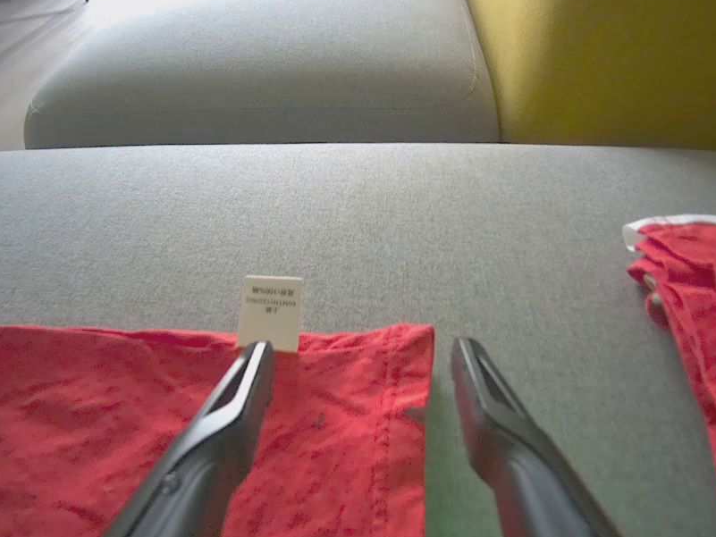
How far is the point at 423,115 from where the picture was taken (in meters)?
0.483

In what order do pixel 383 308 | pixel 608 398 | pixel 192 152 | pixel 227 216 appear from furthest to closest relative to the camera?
1. pixel 192 152
2. pixel 227 216
3. pixel 383 308
4. pixel 608 398

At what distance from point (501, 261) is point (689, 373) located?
0.097m

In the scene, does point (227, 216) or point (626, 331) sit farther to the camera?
point (227, 216)

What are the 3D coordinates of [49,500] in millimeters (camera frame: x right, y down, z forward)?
(-109, 82, 152)

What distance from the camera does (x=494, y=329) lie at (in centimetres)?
20.4

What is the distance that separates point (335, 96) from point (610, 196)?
30.9cm

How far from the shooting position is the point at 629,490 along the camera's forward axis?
157mm

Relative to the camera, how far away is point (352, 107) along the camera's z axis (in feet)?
1.587

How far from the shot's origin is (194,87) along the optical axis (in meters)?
0.496

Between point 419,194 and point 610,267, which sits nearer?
point 610,267

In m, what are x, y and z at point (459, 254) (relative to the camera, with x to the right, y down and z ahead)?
(0.054, -0.007, 0.239)

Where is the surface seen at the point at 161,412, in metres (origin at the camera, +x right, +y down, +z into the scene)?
(-0.078, 0.057, 0.175)

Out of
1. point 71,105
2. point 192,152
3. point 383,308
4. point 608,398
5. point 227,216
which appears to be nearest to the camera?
point 608,398

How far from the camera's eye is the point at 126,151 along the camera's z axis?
0.344 meters

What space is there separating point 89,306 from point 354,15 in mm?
494

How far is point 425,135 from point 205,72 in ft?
0.841

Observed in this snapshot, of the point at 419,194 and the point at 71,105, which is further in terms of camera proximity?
the point at 71,105

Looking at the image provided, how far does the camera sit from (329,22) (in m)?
0.550

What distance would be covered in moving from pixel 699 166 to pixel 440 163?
183 millimetres

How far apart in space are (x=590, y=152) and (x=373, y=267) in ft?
0.645

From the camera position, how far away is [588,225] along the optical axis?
0.254 metres

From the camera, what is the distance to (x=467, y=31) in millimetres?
572
